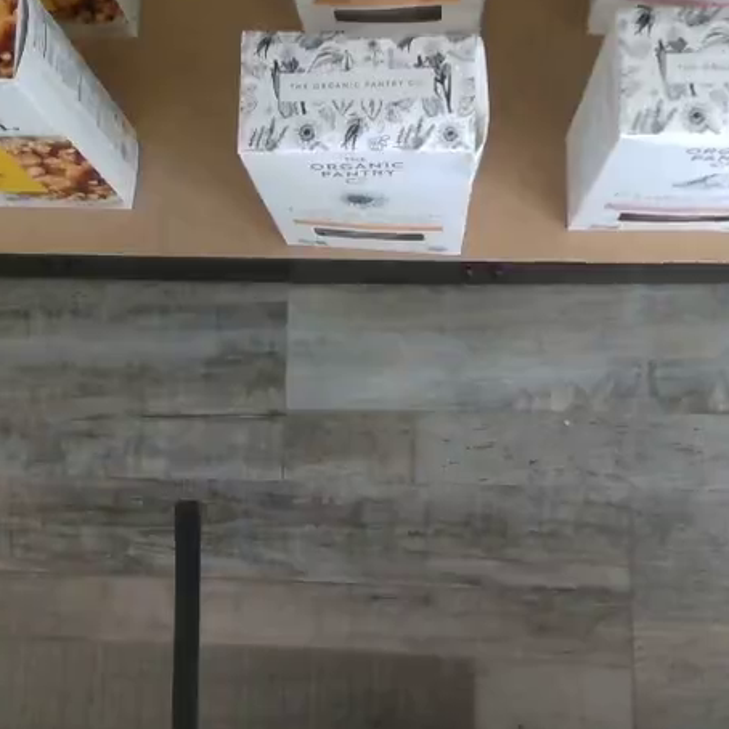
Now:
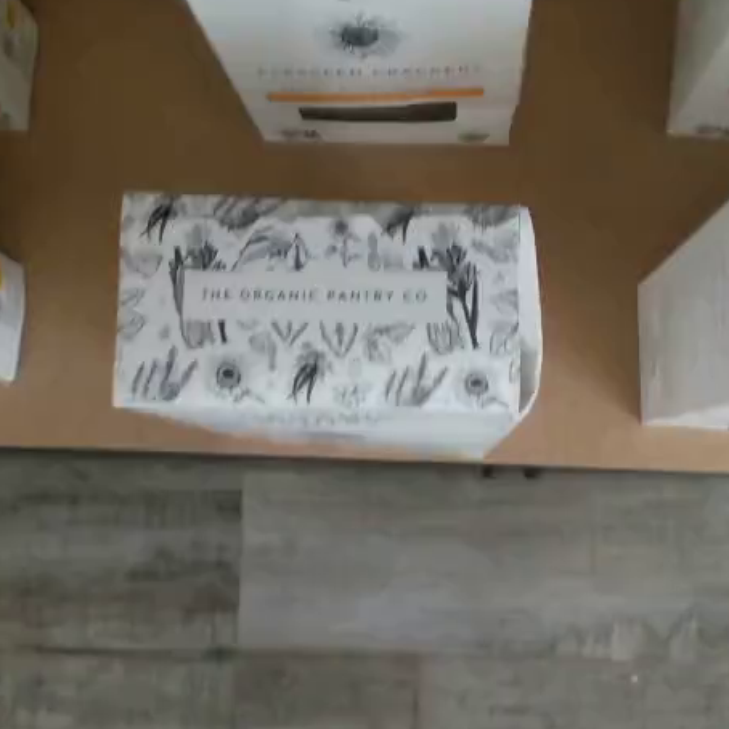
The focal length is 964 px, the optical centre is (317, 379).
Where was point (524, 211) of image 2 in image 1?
[479, 38]
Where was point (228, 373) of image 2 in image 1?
[307, 131]
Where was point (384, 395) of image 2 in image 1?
[397, 142]
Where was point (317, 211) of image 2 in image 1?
[358, 37]
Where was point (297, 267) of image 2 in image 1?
[347, 69]
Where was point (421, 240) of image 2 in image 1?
[418, 50]
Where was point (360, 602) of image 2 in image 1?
[373, 378]
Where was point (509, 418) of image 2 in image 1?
[470, 157]
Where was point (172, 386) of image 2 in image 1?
[273, 141]
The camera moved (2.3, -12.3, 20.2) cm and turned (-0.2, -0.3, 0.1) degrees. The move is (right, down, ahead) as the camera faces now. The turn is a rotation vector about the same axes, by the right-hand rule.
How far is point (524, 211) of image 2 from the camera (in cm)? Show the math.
Match in image 1: (479, 38)
Lens distortion: small
With the camera's turn undone = (479, 38) rotated by (0.2, 0.3, -0.1) degrees = (484, 34)
Shift in y = 34 - 211 = -177 px
Pixels from centre = 34 - 379 = -345 px
Depth = (focal length * move down - pixels from centre * move ahead) / shift = (964 * (-12.3) - (-345) * 20.2) / (-177) = (-11857.2 - (-6969)) / (-177) = -4888.2 / (-177) = 27.6 cm
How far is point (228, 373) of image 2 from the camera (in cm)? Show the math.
Match in image 1: (307, 131)
Lens distortion: small
With the camera's turn undone = (307, 131) rotated by (0.2, 0.3, -0.1) degrees = (312, 127)
Shift in y = 127 - 373 = -246 px
Pixels from centre = 127 - 379 = -252 px
Depth = (focal length * move down - pixels from centre * move ahead) / shift = (964 * (-12.3) - (-252) * 20.2) / (-246) = (-11857.2 - (-5090.4)) / (-246) = -6766.8 / (-246) = 27.5 cm
